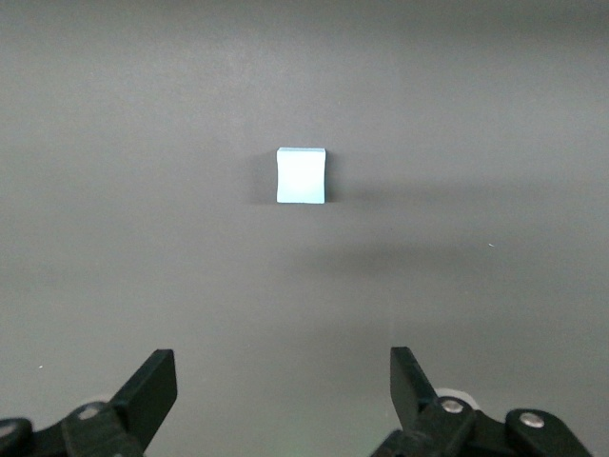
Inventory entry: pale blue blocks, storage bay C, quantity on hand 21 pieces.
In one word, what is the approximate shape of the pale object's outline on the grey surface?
Square

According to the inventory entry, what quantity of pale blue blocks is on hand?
The quantity on hand is 21 pieces.

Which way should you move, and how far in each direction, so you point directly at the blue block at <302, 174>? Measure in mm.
3 mm to the right, 107 mm up

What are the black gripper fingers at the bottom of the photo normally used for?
They are normally used for grasping and holding objects.

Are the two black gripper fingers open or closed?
The gripper fingers are open.

